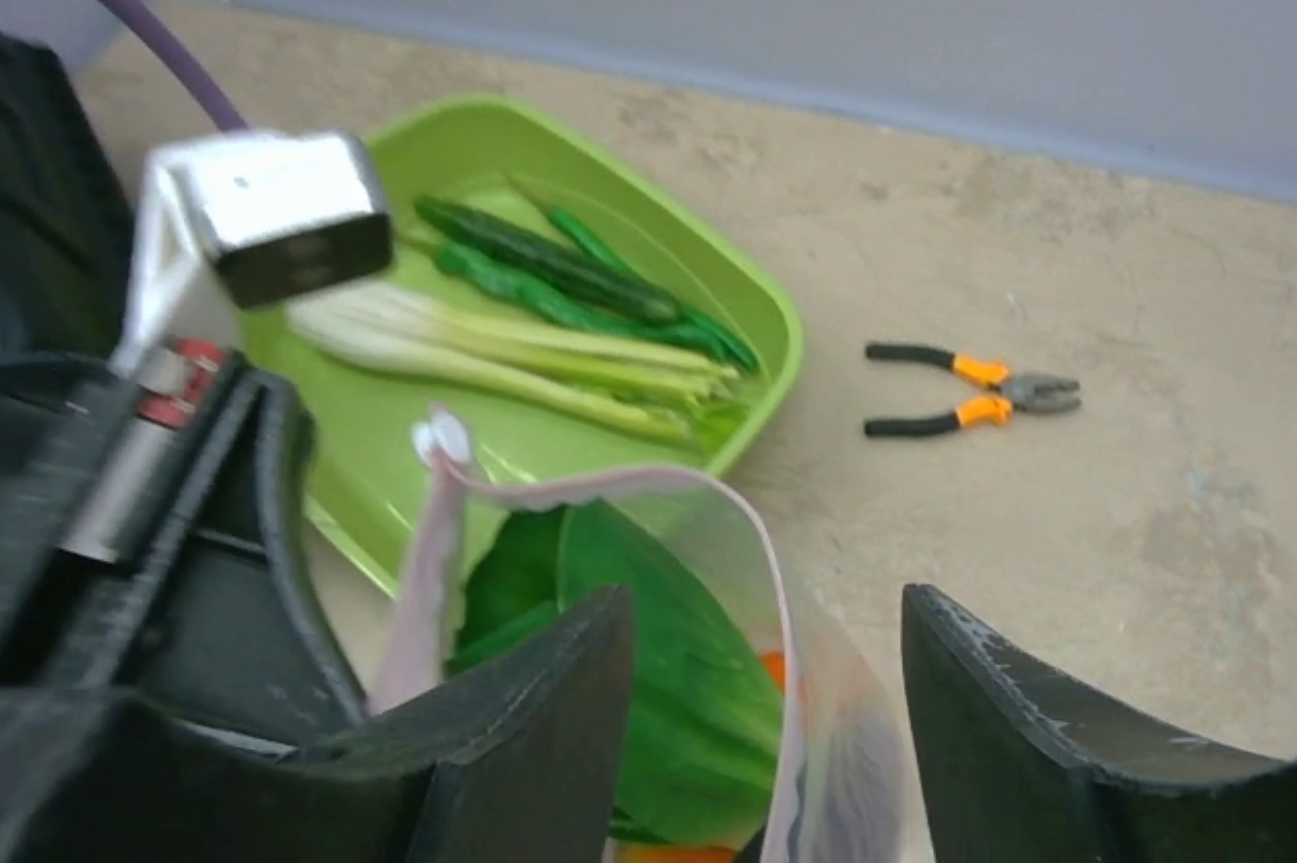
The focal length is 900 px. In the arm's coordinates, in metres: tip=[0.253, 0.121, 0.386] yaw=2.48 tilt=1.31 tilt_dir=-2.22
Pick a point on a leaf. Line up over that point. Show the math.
Leaf: at (692, 760)
Spot straight below the gripper: (790, 839)
Offset right in the image ≈ -0.028 m
Offset up in the image ≈ 0.001 m
Image right, in the arm's axes = (cos(yaw), sin(yaw)) = (cos(2.48), sin(2.48)) = (-0.789, 0.614)
Image up, in the arm's axes = (-sin(yaw), cos(yaw)) = (-0.614, -0.789)
Move = offset right × image right + offset up × image up = -0.028 × (-0.789, 0.614) + 0.001 × (-0.614, -0.789) = (0.021, -0.018) m
Target = tip + move = (0.253, 0.121) + (0.021, -0.018) = (0.274, 0.103) m
Distance to move = √(0.021² + (-0.018)²) = 0.028 m
Lined up before the move (within 0.02 m)? 0.028 ≥ 0.02, so no
